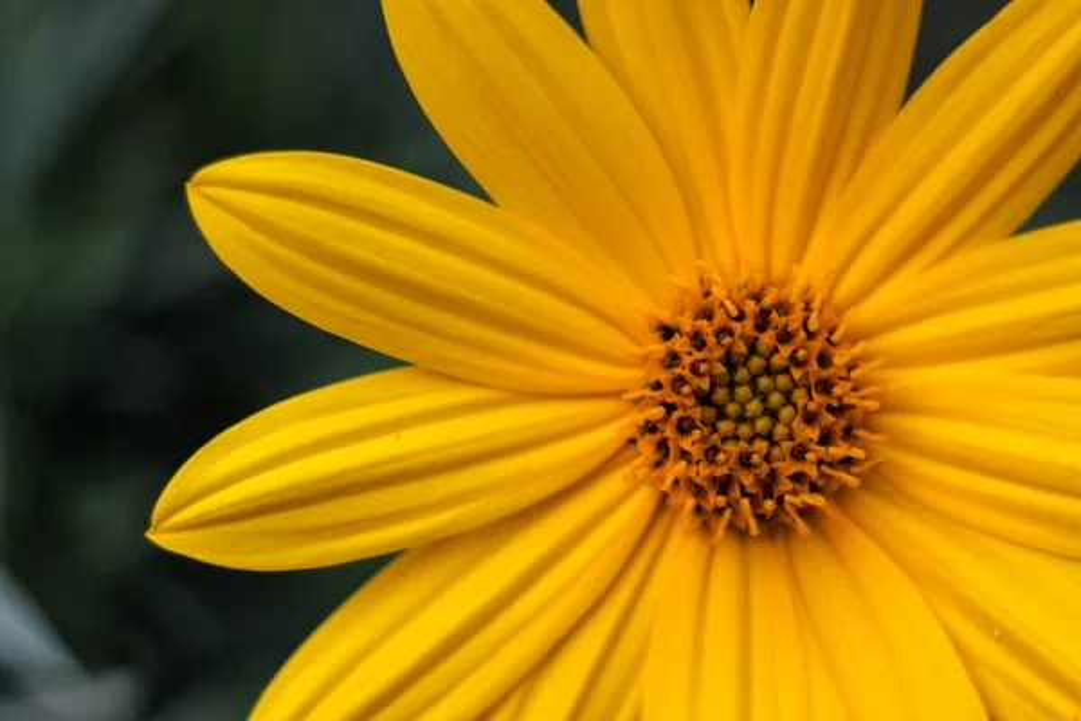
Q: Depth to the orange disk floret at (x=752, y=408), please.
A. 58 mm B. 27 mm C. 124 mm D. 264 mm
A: C
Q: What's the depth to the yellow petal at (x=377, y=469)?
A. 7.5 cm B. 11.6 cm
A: B
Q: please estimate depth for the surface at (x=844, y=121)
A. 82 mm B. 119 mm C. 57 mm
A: B
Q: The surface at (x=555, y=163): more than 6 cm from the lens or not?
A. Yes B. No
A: A
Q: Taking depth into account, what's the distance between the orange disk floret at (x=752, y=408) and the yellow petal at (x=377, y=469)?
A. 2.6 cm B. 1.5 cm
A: A
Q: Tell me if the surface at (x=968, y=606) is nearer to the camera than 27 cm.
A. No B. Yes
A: B
